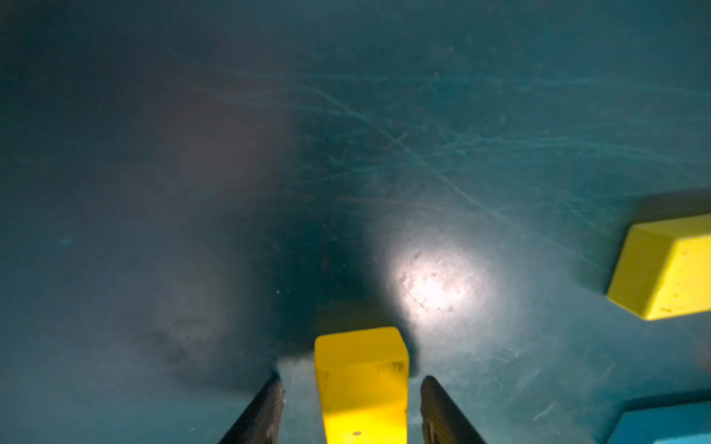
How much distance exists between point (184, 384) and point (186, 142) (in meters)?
0.08

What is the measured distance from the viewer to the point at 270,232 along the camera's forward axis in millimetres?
73

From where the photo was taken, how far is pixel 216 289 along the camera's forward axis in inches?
3.09

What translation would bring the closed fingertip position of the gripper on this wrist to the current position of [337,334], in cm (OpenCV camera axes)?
(-0.5, -1.8, -0.8)

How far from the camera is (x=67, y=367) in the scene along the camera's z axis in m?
0.08

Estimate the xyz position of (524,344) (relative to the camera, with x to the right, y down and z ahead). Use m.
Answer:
(0.071, 0.042, 0.101)

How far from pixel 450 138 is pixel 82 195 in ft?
0.33

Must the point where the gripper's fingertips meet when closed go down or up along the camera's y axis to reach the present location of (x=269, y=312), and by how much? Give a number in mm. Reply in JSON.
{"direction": "up", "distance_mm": 26}

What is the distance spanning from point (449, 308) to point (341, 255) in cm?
4.5

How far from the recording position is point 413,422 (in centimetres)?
11.1

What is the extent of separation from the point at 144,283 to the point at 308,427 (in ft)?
0.27

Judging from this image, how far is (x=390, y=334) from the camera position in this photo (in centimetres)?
8.6

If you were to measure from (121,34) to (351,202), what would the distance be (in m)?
0.06

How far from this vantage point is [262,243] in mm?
75

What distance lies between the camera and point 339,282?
82 mm

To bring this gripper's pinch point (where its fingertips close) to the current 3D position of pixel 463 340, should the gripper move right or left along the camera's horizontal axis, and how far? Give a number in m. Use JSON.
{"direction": "right", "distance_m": 0.043}

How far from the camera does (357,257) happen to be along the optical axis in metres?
0.08

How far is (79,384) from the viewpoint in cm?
8.6

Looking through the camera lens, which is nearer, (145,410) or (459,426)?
(459,426)

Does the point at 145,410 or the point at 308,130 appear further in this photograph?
the point at 145,410

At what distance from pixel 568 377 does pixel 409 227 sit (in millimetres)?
108

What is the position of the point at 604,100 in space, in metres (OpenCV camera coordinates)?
(0.071, -0.035, 0.070)

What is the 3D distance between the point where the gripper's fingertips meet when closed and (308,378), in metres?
0.02

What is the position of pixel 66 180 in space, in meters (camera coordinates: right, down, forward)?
(-0.072, -0.013, 0.063)
